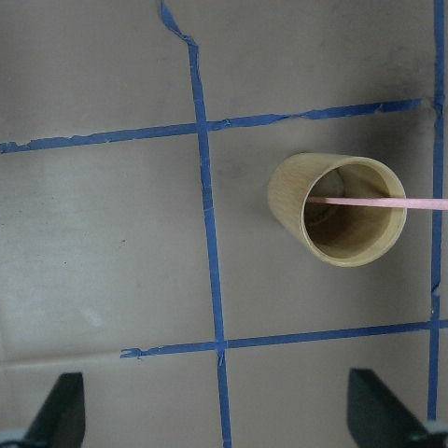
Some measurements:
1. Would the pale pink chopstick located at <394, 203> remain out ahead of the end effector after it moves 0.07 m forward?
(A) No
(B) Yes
(B) Yes
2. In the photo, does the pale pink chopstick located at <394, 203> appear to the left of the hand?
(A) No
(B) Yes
(A) No
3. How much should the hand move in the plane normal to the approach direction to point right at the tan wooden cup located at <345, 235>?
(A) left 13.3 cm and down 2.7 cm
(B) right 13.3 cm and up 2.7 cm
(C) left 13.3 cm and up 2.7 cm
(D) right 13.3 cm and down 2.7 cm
(B) right 13.3 cm and up 2.7 cm
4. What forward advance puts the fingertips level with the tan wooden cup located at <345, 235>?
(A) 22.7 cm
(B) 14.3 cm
(A) 22.7 cm
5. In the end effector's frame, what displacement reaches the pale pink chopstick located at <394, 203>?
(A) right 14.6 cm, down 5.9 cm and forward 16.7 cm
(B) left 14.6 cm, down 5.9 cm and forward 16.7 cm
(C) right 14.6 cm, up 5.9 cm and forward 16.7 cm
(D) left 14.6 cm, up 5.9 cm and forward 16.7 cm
(C) right 14.6 cm, up 5.9 cm and forward 16.7 cm
